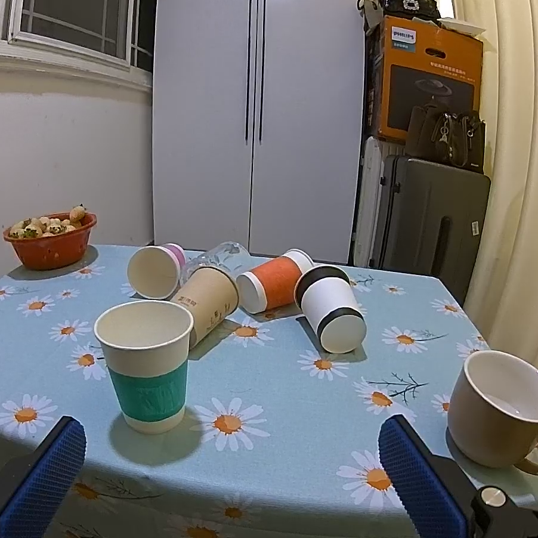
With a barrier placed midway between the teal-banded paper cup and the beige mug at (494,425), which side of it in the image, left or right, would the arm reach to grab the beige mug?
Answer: right
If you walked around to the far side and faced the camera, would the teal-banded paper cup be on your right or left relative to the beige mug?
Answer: right
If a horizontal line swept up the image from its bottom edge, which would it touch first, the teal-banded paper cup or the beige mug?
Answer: the beige mug
